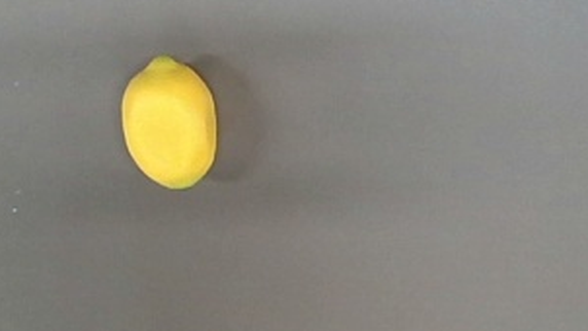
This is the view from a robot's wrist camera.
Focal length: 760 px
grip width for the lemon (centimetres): 6.5
